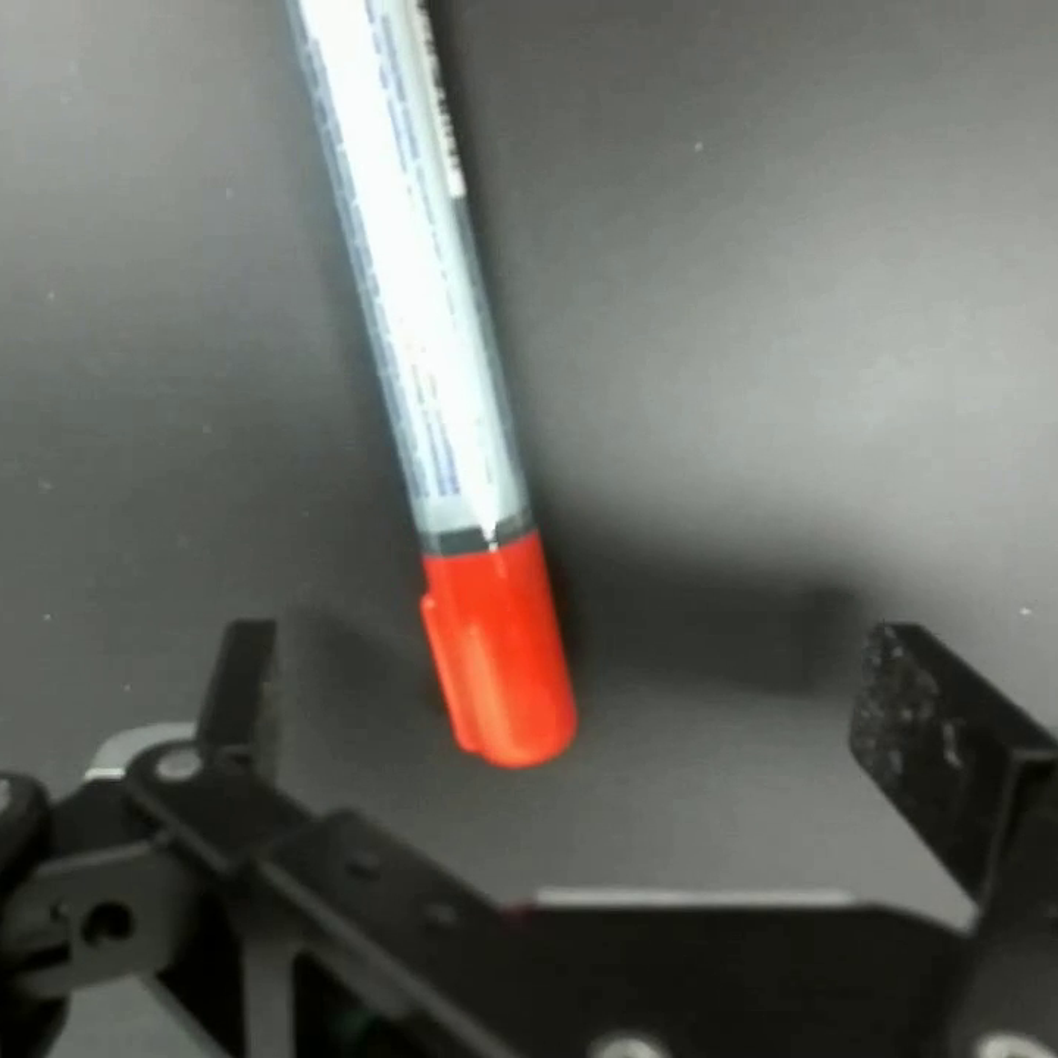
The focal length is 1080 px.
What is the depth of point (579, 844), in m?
0.19
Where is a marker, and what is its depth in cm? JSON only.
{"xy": [371, 60], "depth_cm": 14.0}
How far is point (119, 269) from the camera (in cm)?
16.8
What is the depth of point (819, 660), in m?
0.17
